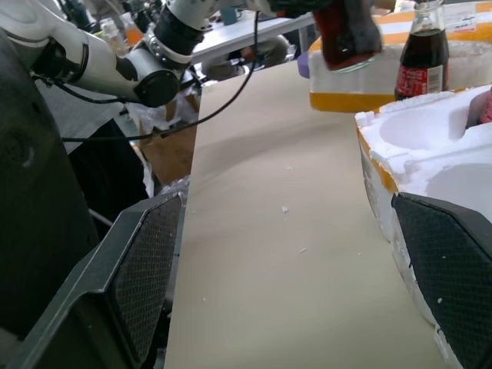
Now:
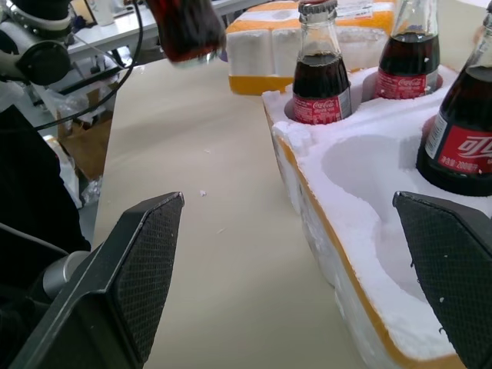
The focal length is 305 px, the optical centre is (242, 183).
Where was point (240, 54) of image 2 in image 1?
[323, 71]
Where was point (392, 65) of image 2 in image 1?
out of view
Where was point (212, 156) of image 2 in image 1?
[293, 173]
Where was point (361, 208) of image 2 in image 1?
hidden
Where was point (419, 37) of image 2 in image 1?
out of view
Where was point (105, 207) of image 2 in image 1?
[192, 217]
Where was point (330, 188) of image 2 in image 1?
hidden
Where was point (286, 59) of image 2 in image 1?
[373, 76]
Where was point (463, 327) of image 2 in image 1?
on the gripper
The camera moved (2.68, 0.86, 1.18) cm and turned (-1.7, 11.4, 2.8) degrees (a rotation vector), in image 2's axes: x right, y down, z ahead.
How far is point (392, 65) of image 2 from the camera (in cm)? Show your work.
In image 1: out of view, so can't triangulate
Estimated depth ≈ 25.5 cm
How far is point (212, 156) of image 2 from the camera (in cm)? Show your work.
In image 1: (293, 173)
Lens distortion: small
With the camera's turn undone = (293, 173) rotated by (1.7, -11.4, -2.8) degrees = (231, 163)
Shift in x = 231 - 212 = 19 px
Pixels from centre = 231 - 242 = -11 px
Depth = (focal length * move right - pixels from centre * move ahead) / shift = (305 * 2.68 - (-11) * 1.18) / 19 = (817.4 - (-12.98)) / 19 = 830.38 / 19 = 43.7 cm
